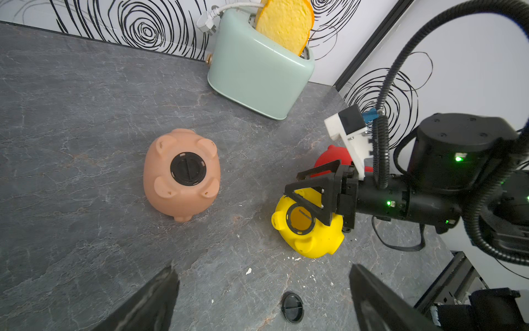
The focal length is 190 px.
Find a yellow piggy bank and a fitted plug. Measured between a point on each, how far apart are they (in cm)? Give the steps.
Yellow piggy bank: pixel (312, 232), depth ≈ 28.3 cm
Fitted plug: pixel (188, 168), depth ≈ 24.1 cm
Offset across the image ≈ 19.4 cm
Depth offset = 28.3 - 24.1 = 4.2 cm
Total distance = sqrt(offset across the image^2 + depth offset^2) = sqrt(19.4^2 + 4.2^2) = 19.8 cm
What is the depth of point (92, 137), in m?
0.301
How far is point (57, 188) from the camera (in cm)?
24.9
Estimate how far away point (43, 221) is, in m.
0.228
